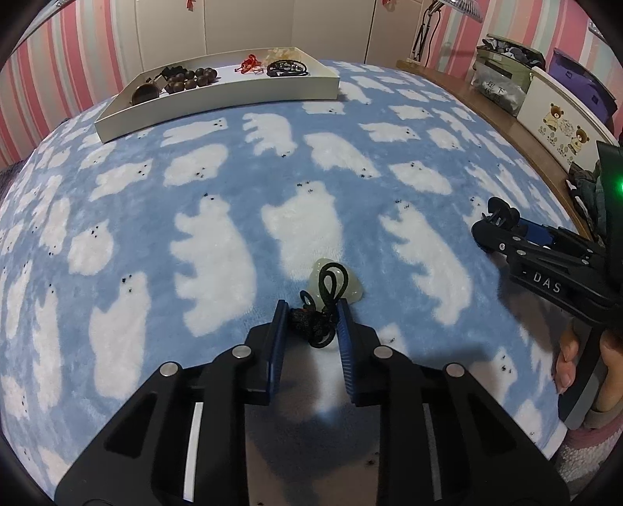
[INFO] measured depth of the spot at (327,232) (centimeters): 15.6
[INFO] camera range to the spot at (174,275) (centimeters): 12.7
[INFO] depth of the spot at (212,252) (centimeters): 13.9
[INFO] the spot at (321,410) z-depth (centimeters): 9.7
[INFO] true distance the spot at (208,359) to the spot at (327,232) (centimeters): 10.5
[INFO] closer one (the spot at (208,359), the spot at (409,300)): spot at (208,359)
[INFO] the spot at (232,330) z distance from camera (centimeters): 11.5
